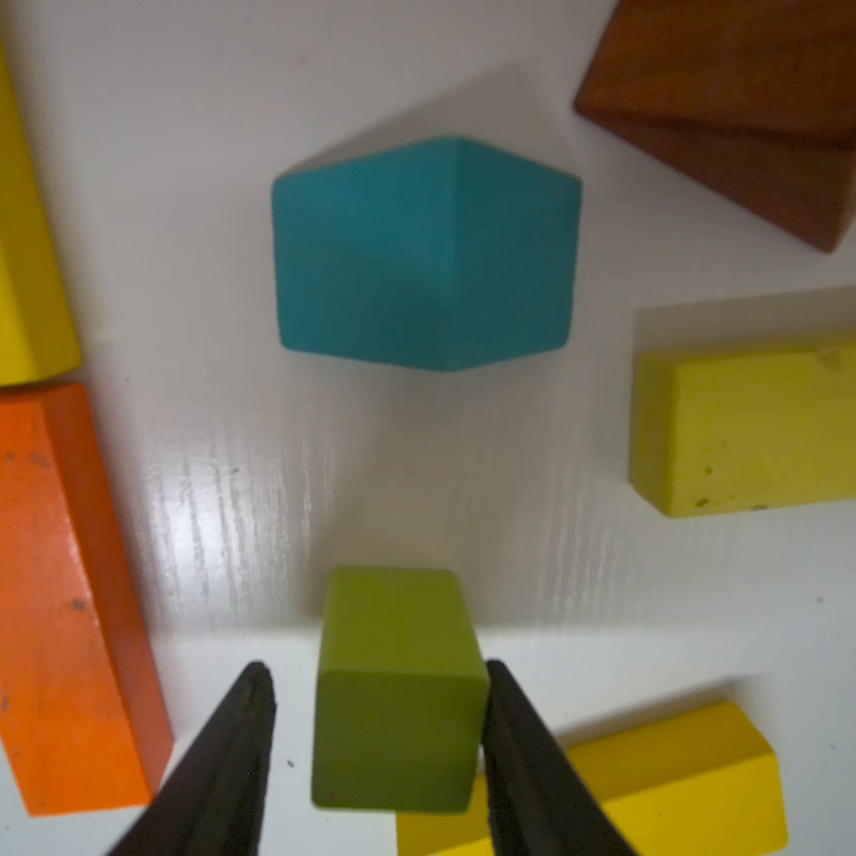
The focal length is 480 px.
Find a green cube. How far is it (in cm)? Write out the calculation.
Location: (403, 682)
Opposite edges: (317, 685), (487, 694)
Apparent span = sqrt((487 - 317)^2 + (694 - 685)^2) = 170 px
True span ≈ 2.9 cm
Distance from the camera = focal length * true span / apparent span = 480 * 2.9 / 170 = 8.2 cm
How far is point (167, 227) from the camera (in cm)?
9.3
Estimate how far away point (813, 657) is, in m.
0.126
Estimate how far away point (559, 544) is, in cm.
11.7
